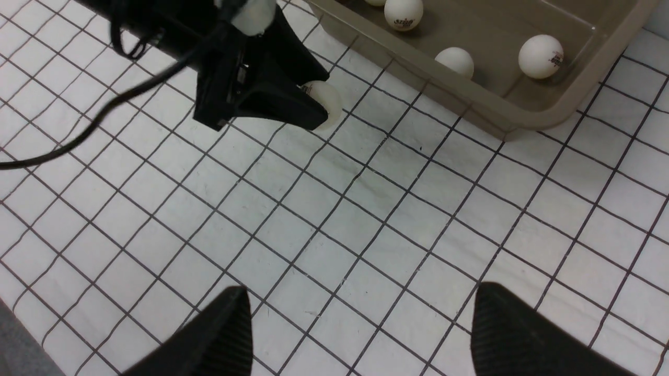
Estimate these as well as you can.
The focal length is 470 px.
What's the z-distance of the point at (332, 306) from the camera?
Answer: about 41.1 cm
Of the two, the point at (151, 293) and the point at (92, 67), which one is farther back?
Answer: the point at (92, 67)
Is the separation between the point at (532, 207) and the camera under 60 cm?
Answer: yep
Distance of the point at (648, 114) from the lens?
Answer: about 44.9 cm
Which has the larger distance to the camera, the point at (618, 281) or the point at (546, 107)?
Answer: the point at (546, 107)
